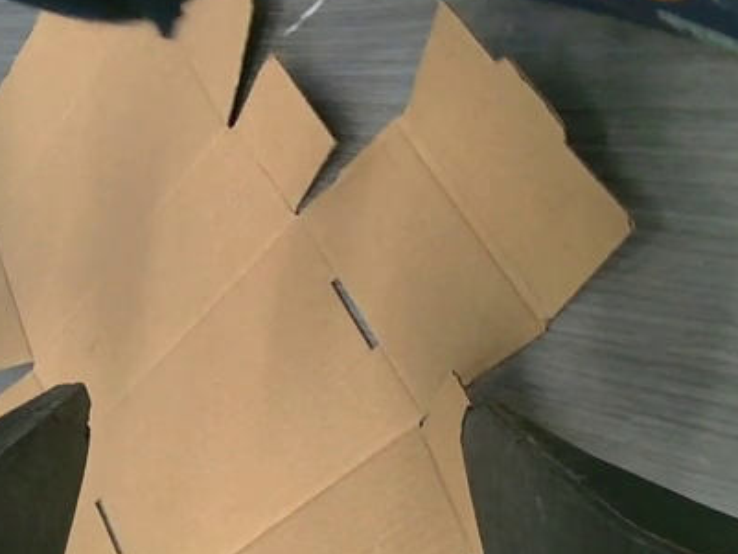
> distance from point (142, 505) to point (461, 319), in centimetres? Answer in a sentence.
In the real scene, point (142, 505) and point (461, 319) are separated by 17.9cm, point to point.
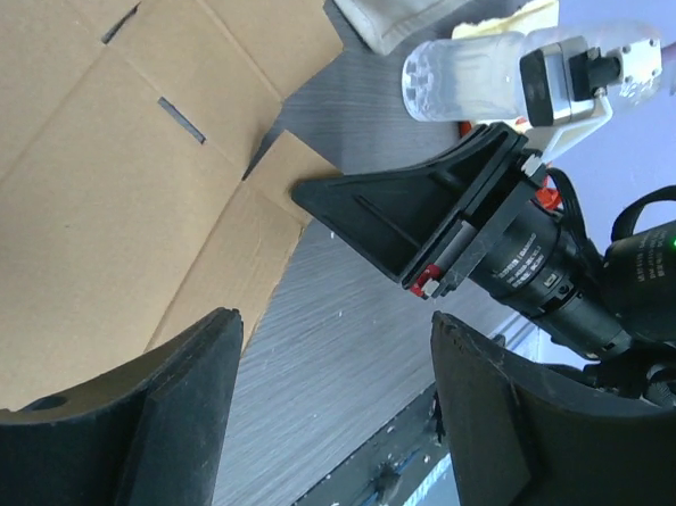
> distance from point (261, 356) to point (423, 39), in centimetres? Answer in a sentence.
In the real scene, point (261, 356) and point (423, 39) are separated by 29.7cm, point to point.
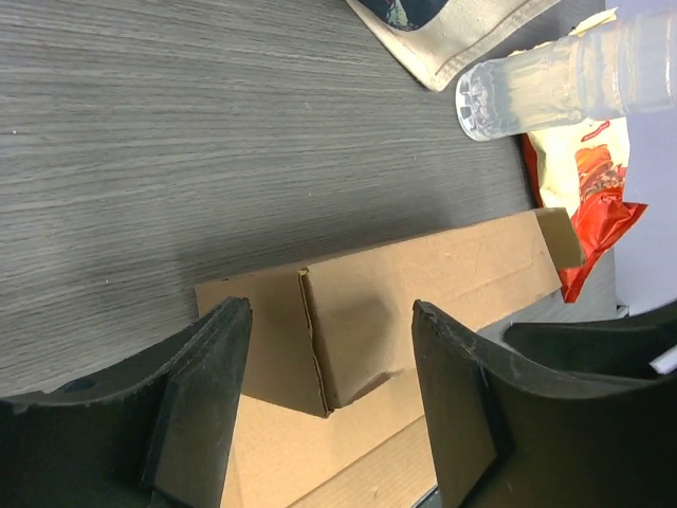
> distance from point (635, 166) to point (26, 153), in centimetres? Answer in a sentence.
In the real scene, point (635, 166) and point (26, 153) are separated by 75.5cm, point to point.
